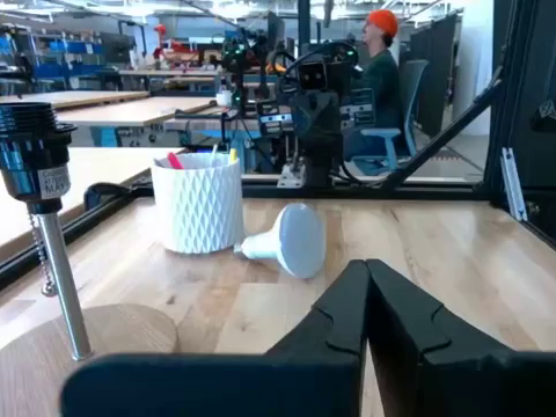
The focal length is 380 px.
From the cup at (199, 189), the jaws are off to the right as seen in the photo.
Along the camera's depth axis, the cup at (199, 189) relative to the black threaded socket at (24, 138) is farther.
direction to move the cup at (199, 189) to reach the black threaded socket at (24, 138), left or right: left
